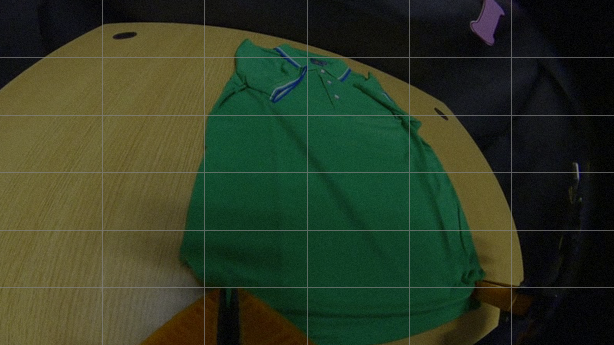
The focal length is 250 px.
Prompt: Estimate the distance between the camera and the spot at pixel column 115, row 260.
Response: 11.9 cm or so.

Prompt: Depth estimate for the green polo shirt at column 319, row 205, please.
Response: It's 21.8 cm away.

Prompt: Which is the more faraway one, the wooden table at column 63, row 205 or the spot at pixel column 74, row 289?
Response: It's the wooden table at column 63, row 205.

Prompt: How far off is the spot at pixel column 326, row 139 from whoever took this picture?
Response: It's 28.8 cm away.

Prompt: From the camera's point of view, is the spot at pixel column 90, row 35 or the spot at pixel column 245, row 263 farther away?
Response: Farther: the spot at pixel column 90, row 35

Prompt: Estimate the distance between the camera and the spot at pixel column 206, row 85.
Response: About 28.6 cm.

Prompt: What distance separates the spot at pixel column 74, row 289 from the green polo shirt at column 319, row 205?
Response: I'd say 21.0 cm.

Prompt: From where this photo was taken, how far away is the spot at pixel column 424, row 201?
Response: Roughly 29.0 cm.

